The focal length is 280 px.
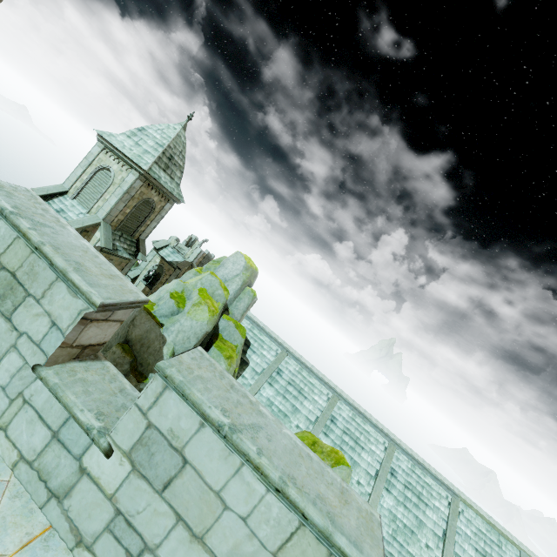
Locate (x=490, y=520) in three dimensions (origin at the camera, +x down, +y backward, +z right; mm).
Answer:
(19322, -22281, 16955)

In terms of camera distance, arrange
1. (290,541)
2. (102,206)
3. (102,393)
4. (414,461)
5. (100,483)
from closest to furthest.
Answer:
(290,541)
(100,483)
(102,393)
(102,206)
(414,461)

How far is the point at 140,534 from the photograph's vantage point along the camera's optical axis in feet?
7.50

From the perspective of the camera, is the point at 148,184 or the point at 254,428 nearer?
the point at 254,428

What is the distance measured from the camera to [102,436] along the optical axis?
2.46m

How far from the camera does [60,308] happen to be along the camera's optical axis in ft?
8.91

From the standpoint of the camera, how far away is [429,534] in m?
20.6

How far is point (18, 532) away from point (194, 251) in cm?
3414

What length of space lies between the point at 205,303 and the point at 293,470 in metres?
12.1

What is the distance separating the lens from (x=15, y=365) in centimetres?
270

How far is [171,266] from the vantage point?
3419 centimetres

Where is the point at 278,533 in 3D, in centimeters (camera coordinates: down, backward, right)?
(196, -213, 0)

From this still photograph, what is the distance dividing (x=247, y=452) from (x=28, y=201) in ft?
12.7

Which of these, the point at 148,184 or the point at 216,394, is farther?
the point at 148,184

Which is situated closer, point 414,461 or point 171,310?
point 171,310

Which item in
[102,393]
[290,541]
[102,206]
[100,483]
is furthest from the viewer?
[102,206]

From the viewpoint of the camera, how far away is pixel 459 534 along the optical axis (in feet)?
69.4

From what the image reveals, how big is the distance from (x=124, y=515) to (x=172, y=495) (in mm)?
460

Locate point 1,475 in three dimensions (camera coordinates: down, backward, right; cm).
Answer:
(174, -246, -245)

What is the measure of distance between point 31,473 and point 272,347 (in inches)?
962

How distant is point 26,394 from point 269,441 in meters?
2.33

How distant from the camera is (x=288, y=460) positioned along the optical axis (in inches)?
95.3

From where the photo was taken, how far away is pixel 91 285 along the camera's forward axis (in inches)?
110
